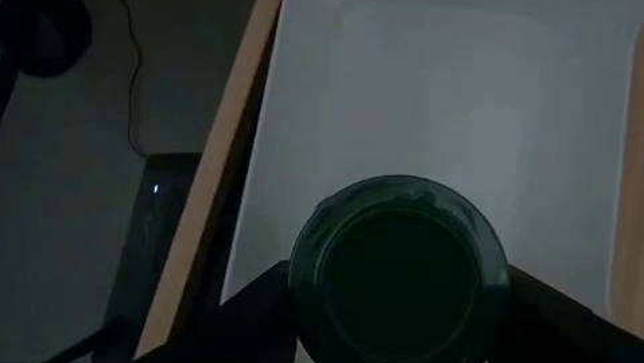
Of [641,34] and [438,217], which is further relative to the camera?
[641,34]

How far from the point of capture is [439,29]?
23.2 cm

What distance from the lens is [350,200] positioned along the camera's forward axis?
8.7cm

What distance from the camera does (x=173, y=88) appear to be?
3.839 feet

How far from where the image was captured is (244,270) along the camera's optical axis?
0.150 metres

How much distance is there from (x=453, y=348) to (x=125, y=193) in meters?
1.176

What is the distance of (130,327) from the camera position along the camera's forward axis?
0.589 metres

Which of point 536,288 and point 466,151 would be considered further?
point 466,151

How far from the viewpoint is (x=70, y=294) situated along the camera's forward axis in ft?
3.621

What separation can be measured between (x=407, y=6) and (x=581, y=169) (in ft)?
0.402

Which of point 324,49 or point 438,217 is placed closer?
point 438,217

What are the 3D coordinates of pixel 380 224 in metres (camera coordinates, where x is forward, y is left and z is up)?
(0.083, -0.011, -0.008)

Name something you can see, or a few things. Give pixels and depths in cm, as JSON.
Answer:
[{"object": "green-lidded spice jar", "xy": [399, 286], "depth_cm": 8.1}]

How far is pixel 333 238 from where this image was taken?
0.275 ft

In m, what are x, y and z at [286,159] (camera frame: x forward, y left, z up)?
(0.180, 0.014, 0.009)

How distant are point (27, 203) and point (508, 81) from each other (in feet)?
4.178

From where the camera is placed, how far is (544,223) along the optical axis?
0.211 m

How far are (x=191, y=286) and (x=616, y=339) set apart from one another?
0.639ft
